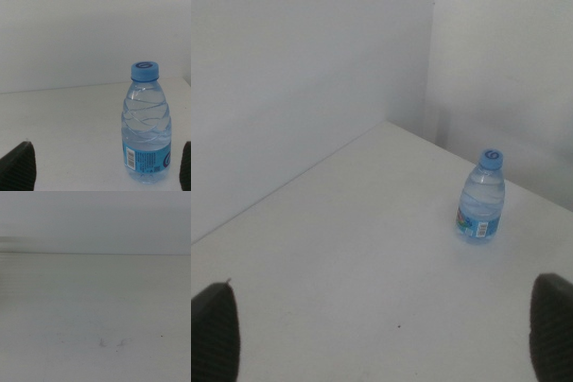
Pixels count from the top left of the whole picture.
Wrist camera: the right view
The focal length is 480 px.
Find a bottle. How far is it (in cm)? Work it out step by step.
Pixel: (479, 198)
Endpoints: (461, 190), (504, 197)
Apparent size = √((504 - 461)² + (197 - 190)²) = 44 px
Actual size ≈ 6.0 cm
Distance = focal length · actual size / apparent size = 480 · 6.0 / 44 = 65.5 cm
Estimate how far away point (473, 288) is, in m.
0.697
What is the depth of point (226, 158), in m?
0.743
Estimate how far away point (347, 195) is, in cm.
86.6
